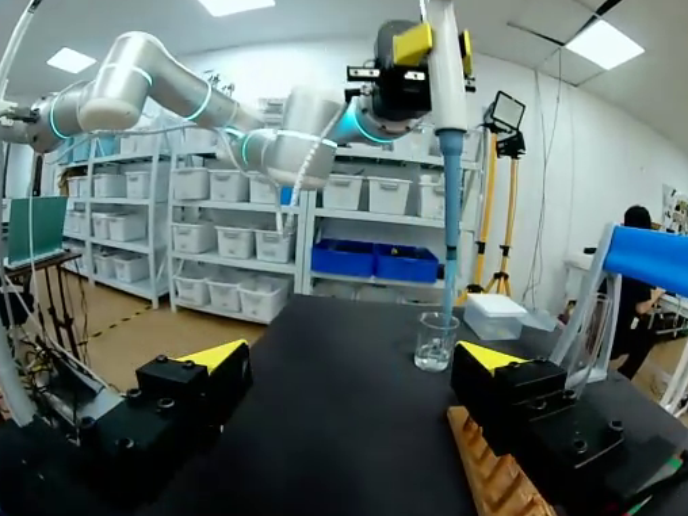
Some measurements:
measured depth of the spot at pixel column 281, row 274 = 2.3m.
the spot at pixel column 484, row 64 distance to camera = 2.0m.
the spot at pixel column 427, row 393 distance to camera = 0.4m.
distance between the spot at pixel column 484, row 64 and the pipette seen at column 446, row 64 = 2.8m.
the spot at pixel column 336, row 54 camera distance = 2.1m.
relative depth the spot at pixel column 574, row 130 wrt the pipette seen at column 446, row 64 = 1.8m.
